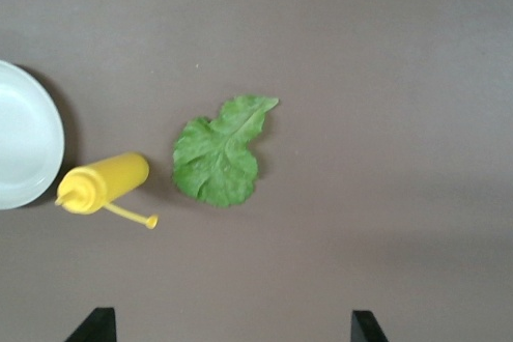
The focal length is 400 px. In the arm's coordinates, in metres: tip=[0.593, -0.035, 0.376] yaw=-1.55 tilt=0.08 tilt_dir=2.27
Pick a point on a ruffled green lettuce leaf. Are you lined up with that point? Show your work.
Ruffled green lettuce leaf: pixel (219, 150)
Where the gripper would land: (270, 171)
Offset right in the image ≈ -0.066 m
Offset up in the image ≈ 0.029 m
Image right, in the arm's axes = (cos(yaw), sin(yaw)) = (cos(-1.55), sin(-1.55)) = (0.021, -1.000)
Image up, in the arm's axes = (-sin(yaw), cos(yaw)) = (1.000, 0.021)
Move = offset right · image right + offset up · image up = -0.066 · (0.021, -1.000) + 0.029 · (1.000, 0.021) = (0.028, 0.067) m
Goal = tip + move = (0.593, -0.035) + (0.028, 0.067) = (0.621, 0.032) m
Length of the move = √(0.028² + 0.067²) = 0.073 m
Lined up (within 0.02 m)? 0.073 ≥ 0.02, so no
